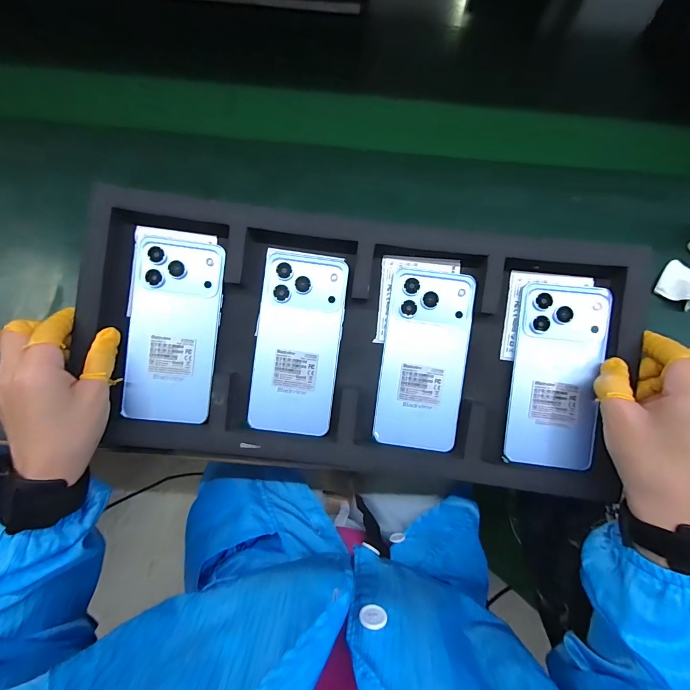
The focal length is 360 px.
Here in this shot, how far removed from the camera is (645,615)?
0.827ft

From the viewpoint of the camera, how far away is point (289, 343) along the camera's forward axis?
0.332 meters

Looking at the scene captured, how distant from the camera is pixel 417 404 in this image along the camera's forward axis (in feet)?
1.085

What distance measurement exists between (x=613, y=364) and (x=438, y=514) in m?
0.308

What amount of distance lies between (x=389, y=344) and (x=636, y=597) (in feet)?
0.849

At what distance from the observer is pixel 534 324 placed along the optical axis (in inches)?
12.55

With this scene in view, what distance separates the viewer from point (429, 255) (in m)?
0.331

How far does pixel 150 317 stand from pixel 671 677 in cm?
46.7

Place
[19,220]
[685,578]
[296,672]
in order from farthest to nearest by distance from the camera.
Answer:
[19,220] > [685,578] > [296,672]

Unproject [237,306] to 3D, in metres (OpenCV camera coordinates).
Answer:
(-0.099, -0.035, 0.330)

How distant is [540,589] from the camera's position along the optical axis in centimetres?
52.9

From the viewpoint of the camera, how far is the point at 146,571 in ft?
2.870

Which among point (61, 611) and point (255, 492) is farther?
point (255, 492)

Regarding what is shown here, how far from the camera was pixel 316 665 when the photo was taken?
0.202 meters

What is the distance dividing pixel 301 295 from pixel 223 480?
330 mm

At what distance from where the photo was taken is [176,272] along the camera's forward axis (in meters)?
0.320

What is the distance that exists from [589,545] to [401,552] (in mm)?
206

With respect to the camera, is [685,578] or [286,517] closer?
[685,578]

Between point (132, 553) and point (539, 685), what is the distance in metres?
0.946

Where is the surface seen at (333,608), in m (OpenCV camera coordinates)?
(-0.008, 0.172, 0.234)

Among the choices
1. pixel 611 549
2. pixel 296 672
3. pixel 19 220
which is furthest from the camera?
pixel 19 220

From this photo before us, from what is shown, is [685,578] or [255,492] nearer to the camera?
[685,578]

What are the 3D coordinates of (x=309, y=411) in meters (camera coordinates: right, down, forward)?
(-0.033, 0.061, 0.330)
